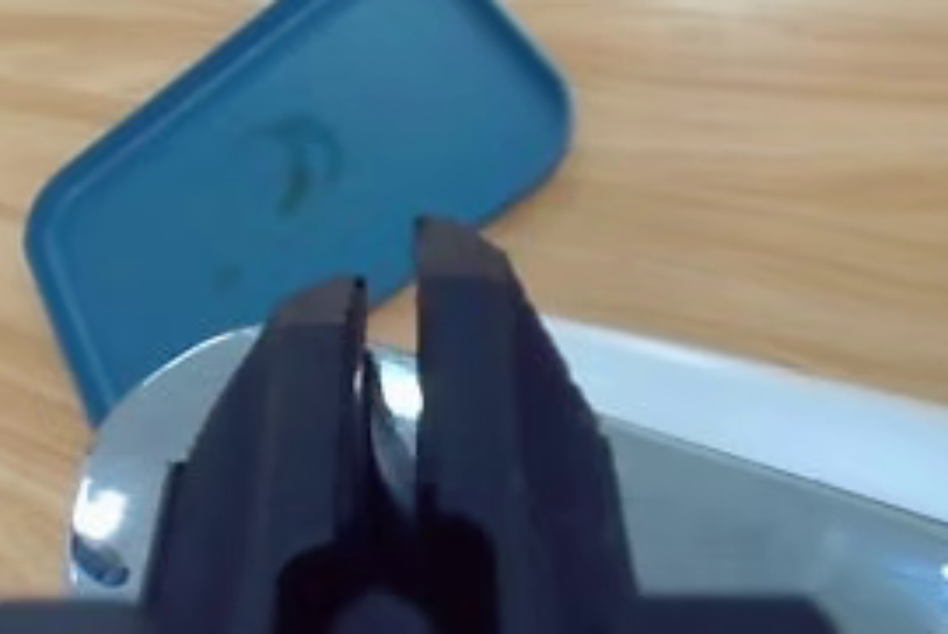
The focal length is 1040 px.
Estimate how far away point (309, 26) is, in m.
0.46
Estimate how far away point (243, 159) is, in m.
0.45
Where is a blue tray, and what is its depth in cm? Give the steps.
Location: (379, 103)
Edges: (63, 351), (505, 18)
Apparent size = √((505 - 63)² + (351 - 18)²) = 553 px
Actual size ≈ 23.1 cm
Distance from the camera = focal length × actual size / apparent size = 1040 × 23.1 / 553 = 43.4 cm
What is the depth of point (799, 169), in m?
0.35
